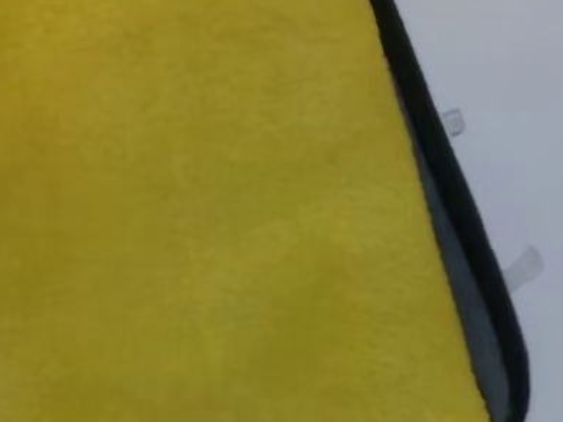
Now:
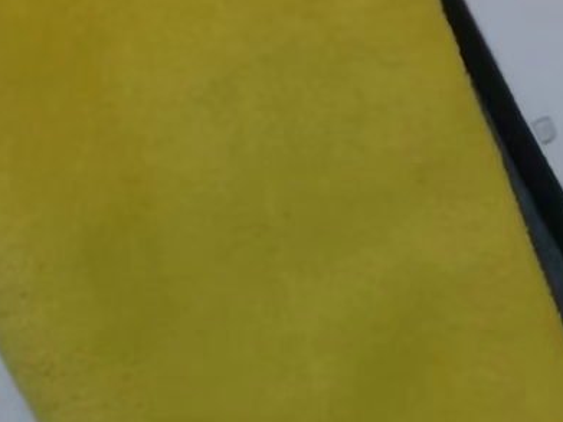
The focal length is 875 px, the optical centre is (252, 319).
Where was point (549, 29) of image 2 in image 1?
[467, 22]
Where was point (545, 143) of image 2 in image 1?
[453, 135]
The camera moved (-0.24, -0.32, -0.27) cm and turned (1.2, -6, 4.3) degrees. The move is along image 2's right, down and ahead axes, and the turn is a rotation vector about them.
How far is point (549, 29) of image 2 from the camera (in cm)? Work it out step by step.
In image 1: (467, 22)
Lens distortion: small
With the camera's turn undone = (467, 22) rotated by (-1.2, 6, -4.3) degrees = (542, 14)
Parallax in y = 14 - 29 = -15 px
Pixels from centre = 14 - 319 = -305 px
Depth = (focal length * move down - pixels from centre * move ahead) / parallax = (875 * (-0.32) - (-305) * (-0.27)) / (-15) = (-280 - 82.35) / (-15) = -362.35 / (-15) = 24.2 cm
